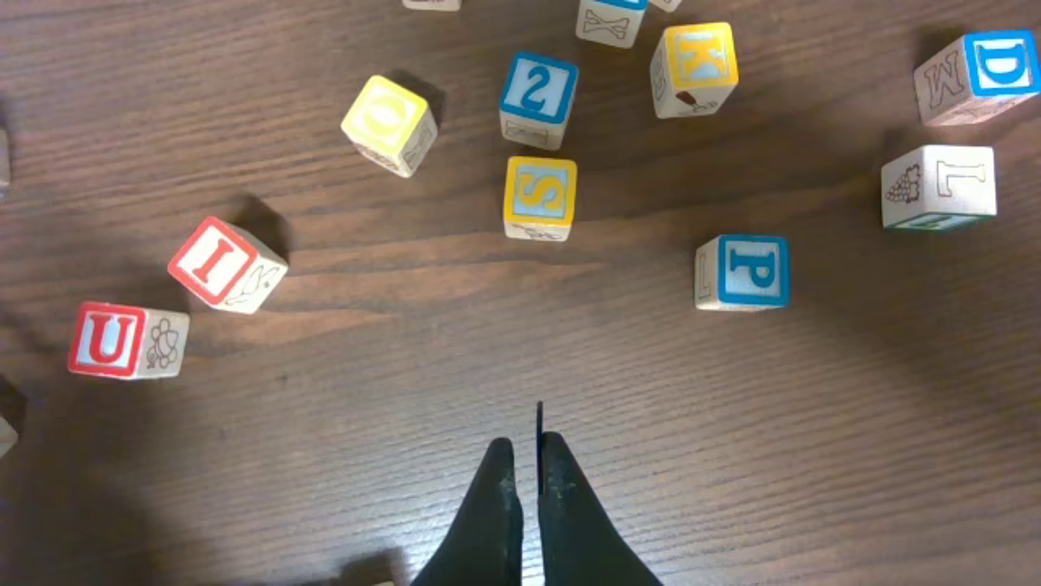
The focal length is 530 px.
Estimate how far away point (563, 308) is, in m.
0.251
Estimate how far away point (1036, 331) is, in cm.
24.7
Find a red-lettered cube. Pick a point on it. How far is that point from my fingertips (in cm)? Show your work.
Where the fingertips would meet: at (514, 484), depth ≈ 9.5 cm
Red-lettered cube: at (230, 269), depth ≈ 22.3 cm
Ahead = object depth - fingertip depth = 22.3 - 9.5 = 12.8 cm
Right of the fingertips ≈ -12.1 cm
Down from the fingertips ≈ -4.4 cm
Total distance = √(ahead² + right² + down²) = √(12.8² + (-12.1)² + (-4.4)²) = 18.2 cm
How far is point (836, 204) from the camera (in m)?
0.256
